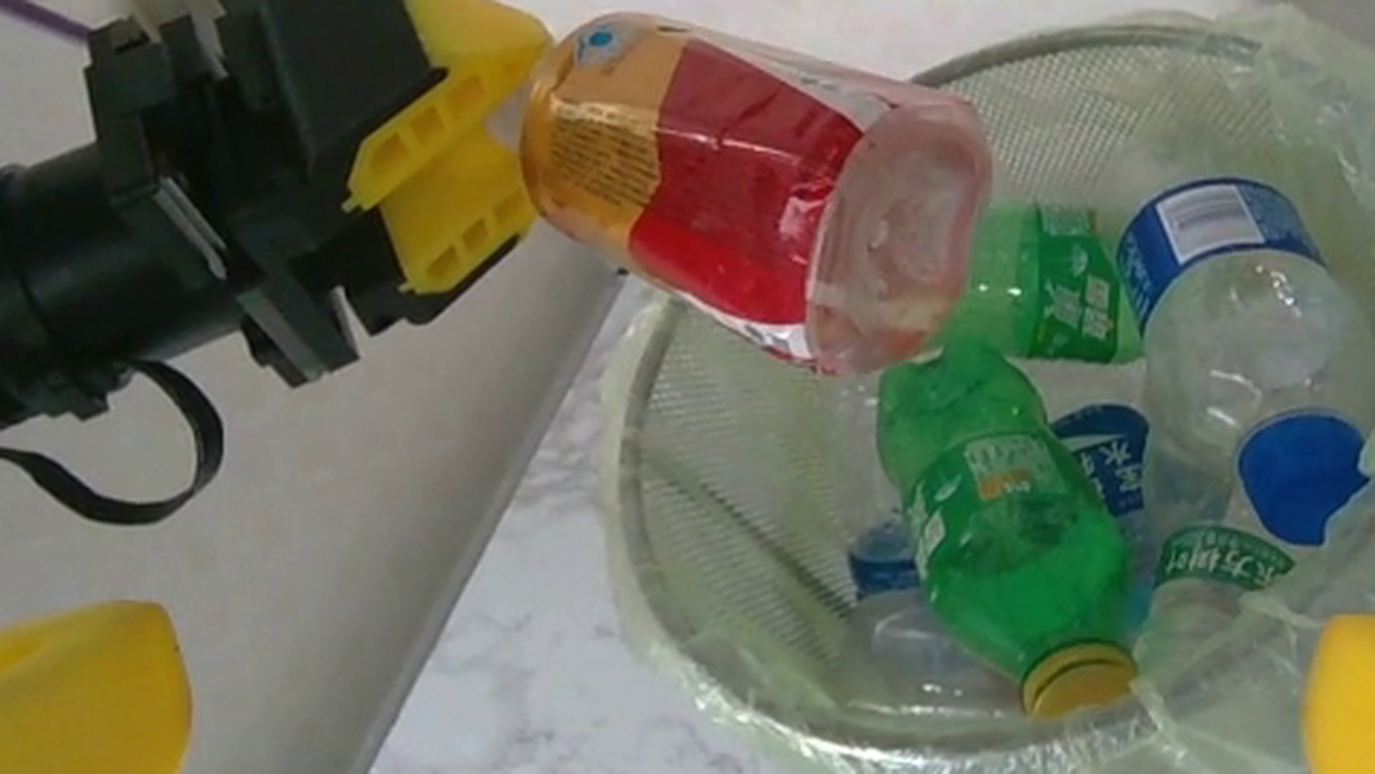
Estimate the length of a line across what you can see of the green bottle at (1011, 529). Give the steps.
Actual span ≈ 5.8 cm
Endpoints: (917, 568), (1097, 495)
Span in the image = √((1097 - 917)² + (568 - 495)²) = 194 px
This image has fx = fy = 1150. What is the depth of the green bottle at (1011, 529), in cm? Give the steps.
Depth = focal length × actual span / span in the image = 1150 × 5.8 / 194 = 34.4 cm
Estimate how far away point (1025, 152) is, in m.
0.450
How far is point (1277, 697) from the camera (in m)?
0.244
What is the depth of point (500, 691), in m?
0.742
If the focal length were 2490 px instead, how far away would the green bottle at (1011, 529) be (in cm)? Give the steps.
Depth = focal length × actual span / span in the image = 2490 × 5.8 / 194 = 74.4 cm
